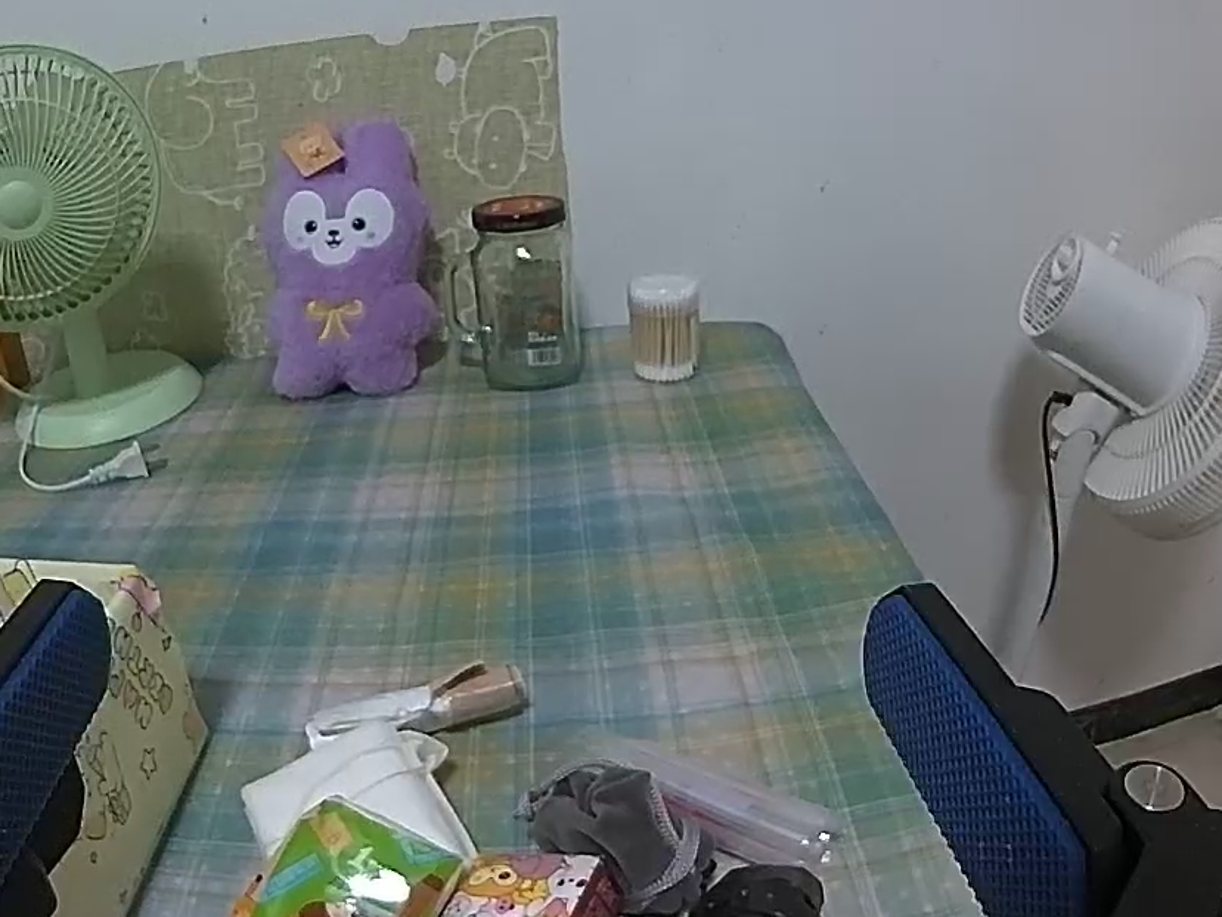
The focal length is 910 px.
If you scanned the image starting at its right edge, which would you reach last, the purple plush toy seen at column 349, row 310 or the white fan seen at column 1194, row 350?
the purple plush toy
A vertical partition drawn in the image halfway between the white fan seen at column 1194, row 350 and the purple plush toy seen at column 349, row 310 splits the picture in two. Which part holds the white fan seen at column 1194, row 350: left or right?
right
